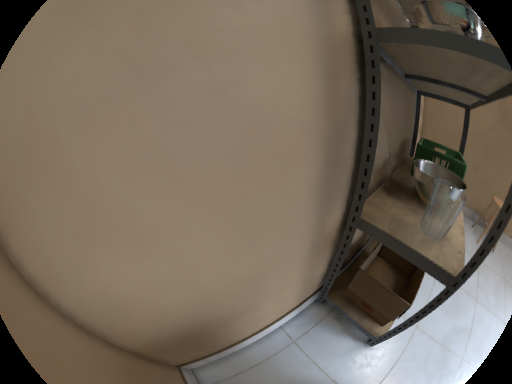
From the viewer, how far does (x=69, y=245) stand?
0.379 ft

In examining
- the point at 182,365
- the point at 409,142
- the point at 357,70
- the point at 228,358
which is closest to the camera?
the point at 357,70

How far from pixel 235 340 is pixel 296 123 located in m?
0.743

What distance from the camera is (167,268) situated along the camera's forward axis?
21.3cm

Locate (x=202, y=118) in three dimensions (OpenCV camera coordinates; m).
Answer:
(-0.058, -0.079, 0.167)

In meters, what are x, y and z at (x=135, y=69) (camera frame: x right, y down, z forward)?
(-0.116, -0.118, 0.105)

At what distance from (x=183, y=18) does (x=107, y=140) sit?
0.150m

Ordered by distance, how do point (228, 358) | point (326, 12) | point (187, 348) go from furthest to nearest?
point (228, 358), point (187, 348), point (326, 12)

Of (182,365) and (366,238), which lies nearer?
(182,365)

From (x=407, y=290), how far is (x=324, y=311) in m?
0.445

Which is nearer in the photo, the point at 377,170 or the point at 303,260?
the point at 303,260

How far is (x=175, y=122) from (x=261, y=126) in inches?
4.21

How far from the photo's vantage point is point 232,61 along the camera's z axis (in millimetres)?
153

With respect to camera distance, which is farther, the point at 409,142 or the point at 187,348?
the point at 409,142

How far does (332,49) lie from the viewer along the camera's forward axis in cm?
21.3

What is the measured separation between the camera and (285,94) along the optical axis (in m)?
0.207

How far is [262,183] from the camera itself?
24.8 centimetres

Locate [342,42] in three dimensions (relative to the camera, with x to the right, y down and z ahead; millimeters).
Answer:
(172, -297, 216)

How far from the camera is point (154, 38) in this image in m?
0.099

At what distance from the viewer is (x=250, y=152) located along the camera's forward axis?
217mm

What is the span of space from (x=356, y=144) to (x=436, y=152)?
587 millimetres

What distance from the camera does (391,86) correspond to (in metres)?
0.398

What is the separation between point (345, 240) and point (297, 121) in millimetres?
437
